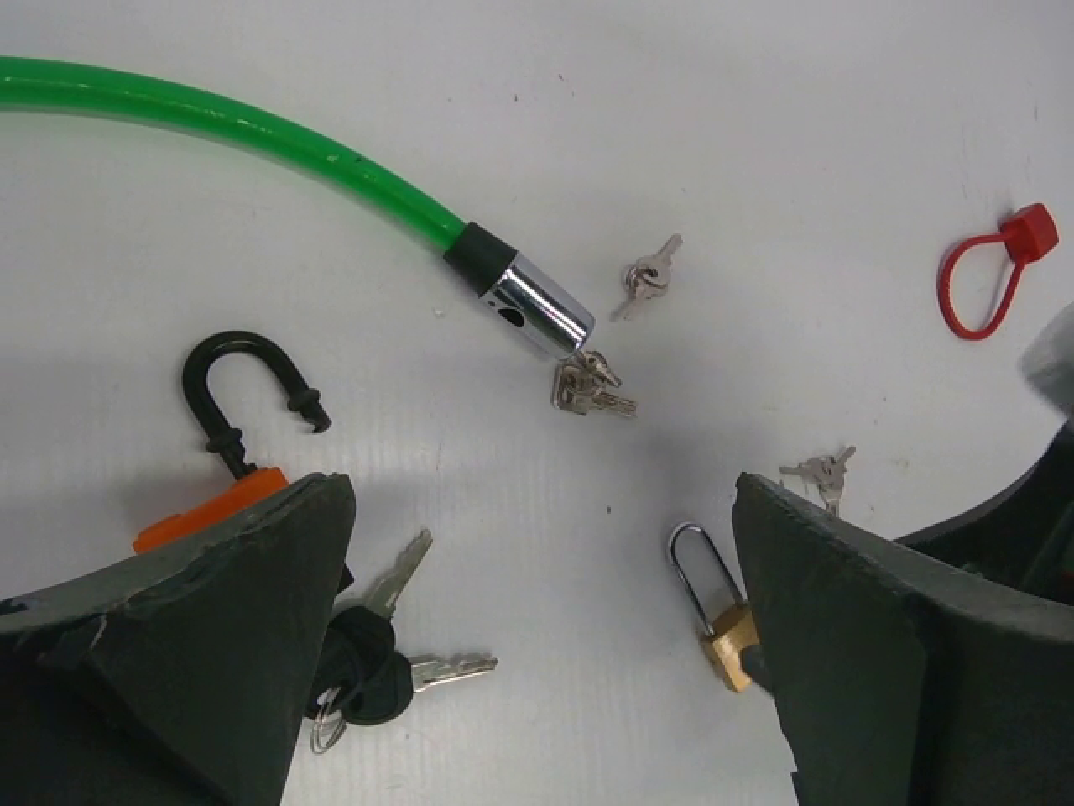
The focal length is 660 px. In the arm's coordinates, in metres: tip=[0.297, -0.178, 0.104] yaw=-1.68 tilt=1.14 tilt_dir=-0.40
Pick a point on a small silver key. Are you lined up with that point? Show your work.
Small silver key: pixel (386, 591)
Spot straight below the gripper: (405, 501)
Gap right in the image ~ -0.005 m
Gap up in the image ~ -0.030 m
Image right, in the arm's axes = (cos(yaw), sin(yaw)) = (cos(-1.68), sin(-1.68)) = (-0.109, -0.994)
Image up, in the arm's axes = (-sin(yaw), cos(yaw)) = (0.994, -0.109)
Move = gap right * image right + gap up * image up = -0.005 * (-0.109, -0.994) + (-0.030) * (0.994, -0.109) = (-0.029, 0.008) m
New position = tip + move = (0.297, -0.178) + (-0.029, 0.008) = (0.268, -0.170) m
Distance to move = sqrt((-0.029)**2 + 0.008**2) = 0.030 m
Lined up (within 0.02 m)? 0.030 >= 0.02, so no
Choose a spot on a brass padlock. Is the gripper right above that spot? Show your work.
Brass padlock: pixel (732, 630)
Spot straight below the gripper: (405, 501)
Gap right in the image ~ 0.142 m
Gap up in the image ~ -0.051 m
Image right, in the arm's axes = (cos(yaw), sin(yaw)) = (cos(-1.68), sin(-1.68)) = (-0.109, -0.994)
Image up, in the arm's axes = (-sin(yaw), cos(yaw)) = (0.994, -0.109)
Move = gap right * image right + gap up * image up = 0.142 * (-0.109, -0.994) + (-0.051) * (0.994, -0.109) = (-0.066, -0.136) m
New position = tip + move = (0.297, -0.178) + (-0.066, -0.136) = (0.231, -0.314) m
Distance to move = sqrt((-0.066)**2 + (-0.136)**2) = 0.151 m
Lined up (within 0.02 m)? 0.151 >= 0.02, so no
